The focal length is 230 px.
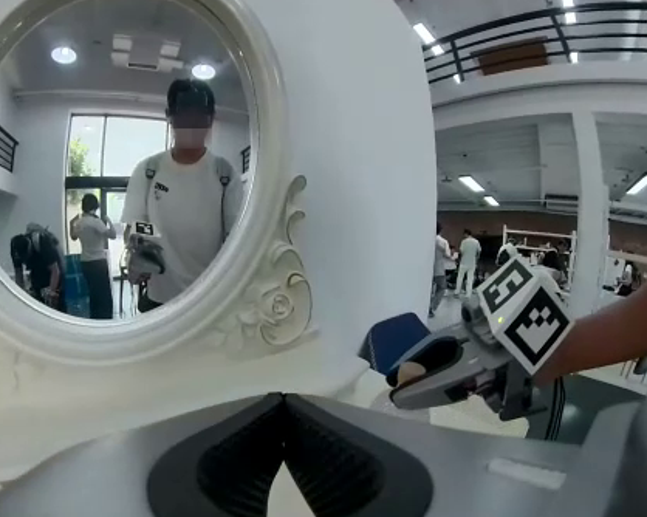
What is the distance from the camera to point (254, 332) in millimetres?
366

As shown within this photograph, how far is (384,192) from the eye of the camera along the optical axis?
660mm

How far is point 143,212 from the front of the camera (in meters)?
0.27

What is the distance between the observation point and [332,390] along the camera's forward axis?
1.023 ft

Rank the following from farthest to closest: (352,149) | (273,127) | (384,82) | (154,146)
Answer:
(384,82) → (352,149) → (273,127) → (154,146)

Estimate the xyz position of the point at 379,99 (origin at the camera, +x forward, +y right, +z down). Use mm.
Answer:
(631, 176, -459)

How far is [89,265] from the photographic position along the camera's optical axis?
221mm

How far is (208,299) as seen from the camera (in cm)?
30.0

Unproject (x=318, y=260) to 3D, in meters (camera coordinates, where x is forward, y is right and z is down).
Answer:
(0.490, -0.011, 0.005)

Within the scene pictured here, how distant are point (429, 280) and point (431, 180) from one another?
1.337 feet

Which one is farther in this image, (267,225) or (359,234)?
(359,234)

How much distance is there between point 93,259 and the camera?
22.6cm

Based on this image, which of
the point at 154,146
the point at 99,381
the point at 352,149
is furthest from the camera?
the point at 352,149

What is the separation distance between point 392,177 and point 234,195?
50.0 cm

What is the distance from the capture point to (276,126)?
361 millimetres

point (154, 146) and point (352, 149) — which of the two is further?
point (352, 149)

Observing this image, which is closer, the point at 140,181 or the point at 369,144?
the point at 140,181

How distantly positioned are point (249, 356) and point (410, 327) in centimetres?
61.9

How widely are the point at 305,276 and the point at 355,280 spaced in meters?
0.20

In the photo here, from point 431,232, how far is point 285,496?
3.172 ft

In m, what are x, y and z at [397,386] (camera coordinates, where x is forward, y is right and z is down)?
(0.241, 0.087, 0.141)

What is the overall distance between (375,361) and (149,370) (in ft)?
1.82

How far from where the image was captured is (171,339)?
0.27 m
